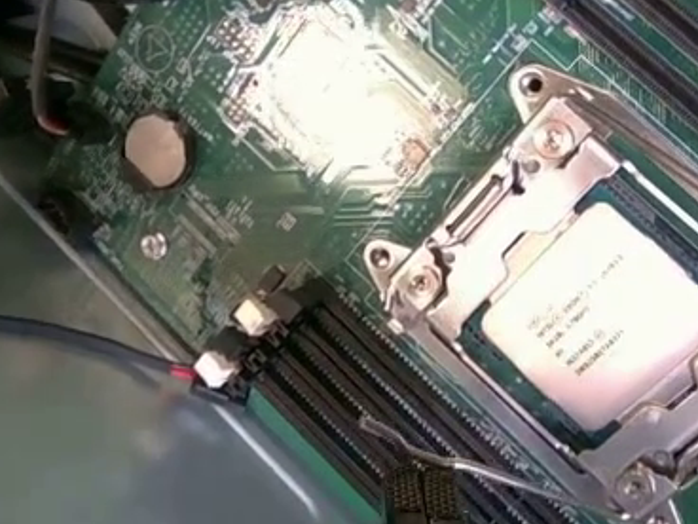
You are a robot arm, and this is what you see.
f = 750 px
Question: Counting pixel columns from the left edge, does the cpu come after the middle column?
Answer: yes

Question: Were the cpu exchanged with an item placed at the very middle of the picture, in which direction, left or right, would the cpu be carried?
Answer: left

